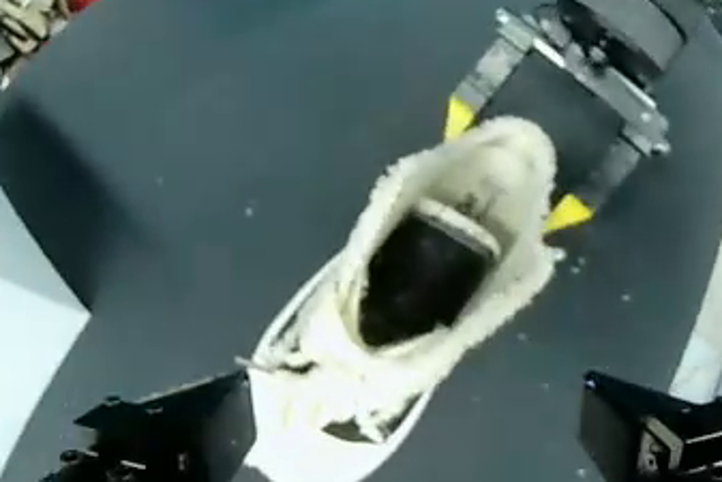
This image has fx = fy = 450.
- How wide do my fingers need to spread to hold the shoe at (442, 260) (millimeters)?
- 72 mm
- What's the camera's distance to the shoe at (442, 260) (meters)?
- 0.231 m
